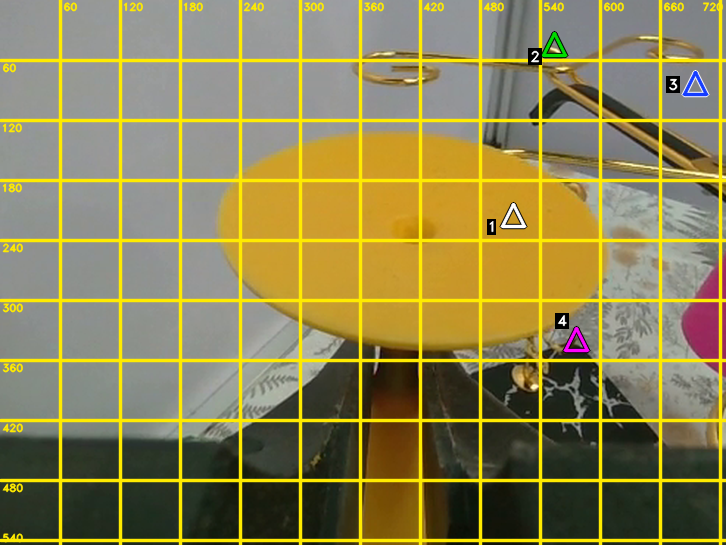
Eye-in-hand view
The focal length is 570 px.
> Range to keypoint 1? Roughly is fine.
11 cm
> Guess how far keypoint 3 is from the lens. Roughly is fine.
70 cm
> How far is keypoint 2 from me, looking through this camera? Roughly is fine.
78 cm
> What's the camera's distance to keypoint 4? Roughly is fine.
55 cm
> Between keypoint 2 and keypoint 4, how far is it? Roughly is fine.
45 cm
